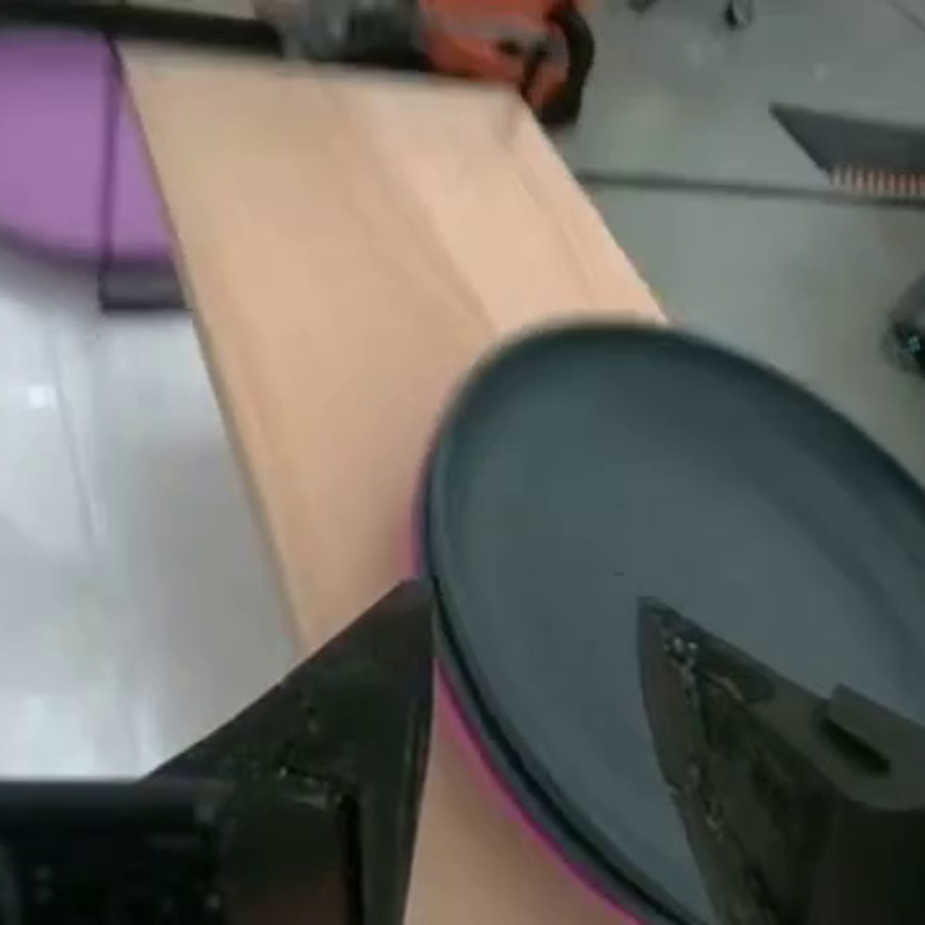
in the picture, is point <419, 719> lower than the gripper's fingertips Yes.
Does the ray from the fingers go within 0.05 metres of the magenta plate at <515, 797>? No.
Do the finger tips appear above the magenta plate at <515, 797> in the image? Yes.
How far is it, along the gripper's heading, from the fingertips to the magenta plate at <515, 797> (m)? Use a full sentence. The axial distance from the jaws to the magenta plate at <515, 797> is 0.033 metres.
